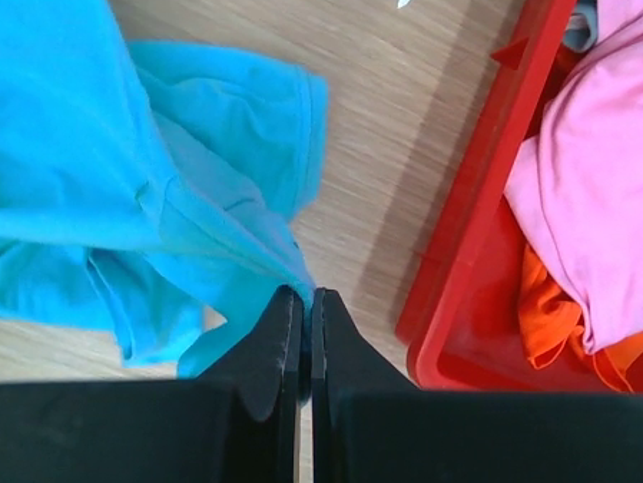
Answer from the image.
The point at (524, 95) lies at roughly 31.2 centimeters from the camera.
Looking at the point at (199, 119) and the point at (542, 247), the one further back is the point at (542, 247).
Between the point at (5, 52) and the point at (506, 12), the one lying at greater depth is the point at (506, 12).
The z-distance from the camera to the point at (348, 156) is 36.9 centimeters.
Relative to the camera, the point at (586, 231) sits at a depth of 38.6 centimeters.
